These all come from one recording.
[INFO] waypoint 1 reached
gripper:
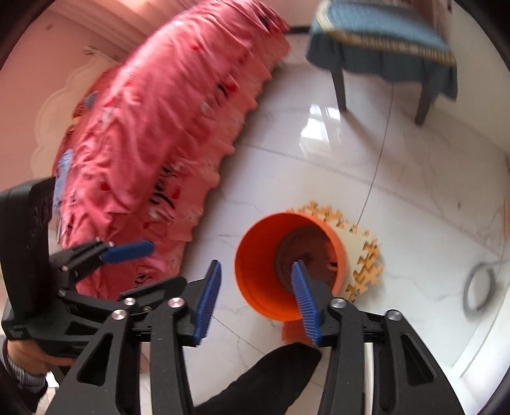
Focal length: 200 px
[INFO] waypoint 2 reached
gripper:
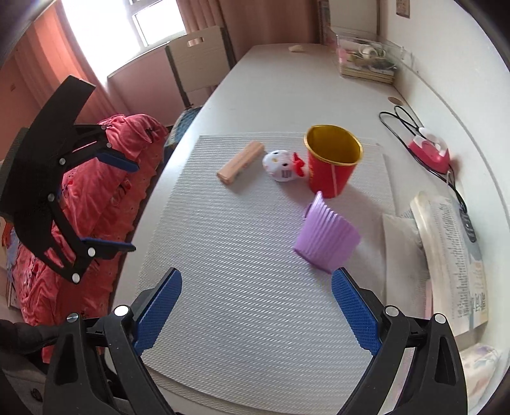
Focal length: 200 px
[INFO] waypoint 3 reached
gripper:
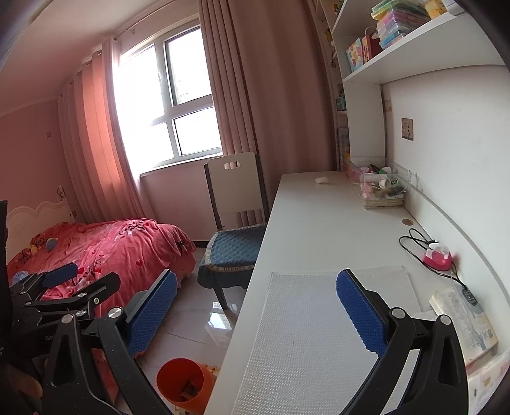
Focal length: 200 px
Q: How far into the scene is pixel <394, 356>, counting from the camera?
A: ~4.4 cm.
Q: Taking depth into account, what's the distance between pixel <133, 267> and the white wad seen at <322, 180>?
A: ~110.3 cm.
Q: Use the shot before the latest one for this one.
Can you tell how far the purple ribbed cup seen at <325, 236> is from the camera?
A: ~16.3 cm.
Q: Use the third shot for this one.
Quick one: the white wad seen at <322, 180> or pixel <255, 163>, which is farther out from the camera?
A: Pixel <255, 163>.
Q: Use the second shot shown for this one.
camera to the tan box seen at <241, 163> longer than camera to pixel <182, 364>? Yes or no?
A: Yes.
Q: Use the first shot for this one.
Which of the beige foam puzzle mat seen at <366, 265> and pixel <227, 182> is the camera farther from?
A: Pixel <227, 182>.
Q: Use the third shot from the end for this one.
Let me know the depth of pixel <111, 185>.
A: ~41.5 cm.
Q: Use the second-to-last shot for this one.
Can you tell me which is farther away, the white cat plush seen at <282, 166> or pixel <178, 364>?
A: The white cat plush seen at <282, 166>.
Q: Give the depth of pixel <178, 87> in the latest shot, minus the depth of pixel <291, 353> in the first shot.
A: 91.3 cm.
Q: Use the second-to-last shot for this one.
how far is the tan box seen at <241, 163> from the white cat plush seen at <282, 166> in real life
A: ~6.8 cm.
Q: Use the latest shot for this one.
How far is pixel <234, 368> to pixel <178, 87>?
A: ~184.4 cm.
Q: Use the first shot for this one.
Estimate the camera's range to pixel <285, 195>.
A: ~67.2 cm.
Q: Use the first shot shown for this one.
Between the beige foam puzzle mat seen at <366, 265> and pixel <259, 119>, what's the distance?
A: ~68.3 cm.
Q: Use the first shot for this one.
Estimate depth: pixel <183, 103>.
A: ~48.8 cm.
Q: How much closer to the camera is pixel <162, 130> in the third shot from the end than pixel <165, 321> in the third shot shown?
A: 55.3 cm.
